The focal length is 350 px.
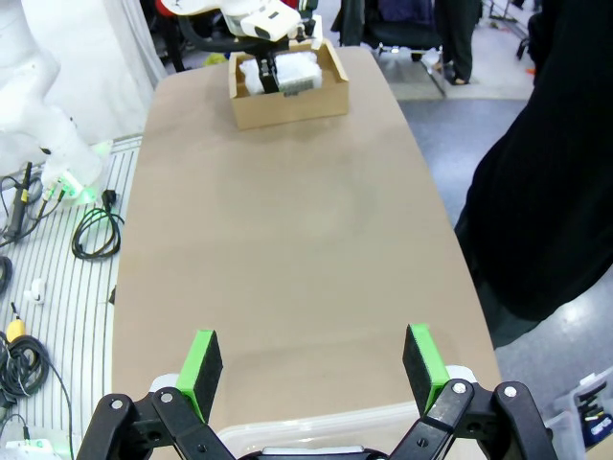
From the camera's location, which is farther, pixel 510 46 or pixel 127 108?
pixel 510 46

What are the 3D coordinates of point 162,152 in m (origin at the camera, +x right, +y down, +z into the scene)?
(-0.316, -0.185, 0.707)

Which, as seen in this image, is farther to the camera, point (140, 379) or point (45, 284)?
point (45, 284)

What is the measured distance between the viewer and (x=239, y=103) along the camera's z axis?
0.665 meters

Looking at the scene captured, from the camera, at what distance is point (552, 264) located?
0.499 metres

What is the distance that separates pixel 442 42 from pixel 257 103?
2073 millimetres

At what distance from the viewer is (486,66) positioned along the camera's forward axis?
2.376 m

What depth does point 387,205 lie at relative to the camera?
60.3 centimetres

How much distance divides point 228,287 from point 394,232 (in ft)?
0.941

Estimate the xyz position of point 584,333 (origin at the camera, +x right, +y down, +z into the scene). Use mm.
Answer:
(1382, 481, 1293)

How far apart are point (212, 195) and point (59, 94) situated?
1.688 meters

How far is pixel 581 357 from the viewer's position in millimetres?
1237

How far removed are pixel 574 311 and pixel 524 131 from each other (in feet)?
4.630

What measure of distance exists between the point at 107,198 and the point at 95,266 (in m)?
0.181

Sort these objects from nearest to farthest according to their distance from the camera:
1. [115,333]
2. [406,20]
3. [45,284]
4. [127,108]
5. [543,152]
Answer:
[543,152] → [115,333] → [45,284] → [127,108] → [406,20]

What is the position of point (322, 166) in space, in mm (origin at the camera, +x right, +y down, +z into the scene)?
(30, -135, 658)

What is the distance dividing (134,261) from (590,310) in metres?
1.968

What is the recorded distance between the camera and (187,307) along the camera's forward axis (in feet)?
1.730

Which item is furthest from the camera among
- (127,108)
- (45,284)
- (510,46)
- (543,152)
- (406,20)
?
(510,46)

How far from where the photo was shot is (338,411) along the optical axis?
437mm

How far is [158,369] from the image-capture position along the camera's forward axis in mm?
476

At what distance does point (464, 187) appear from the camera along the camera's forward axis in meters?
1.743

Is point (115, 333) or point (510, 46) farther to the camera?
point (510, 46)
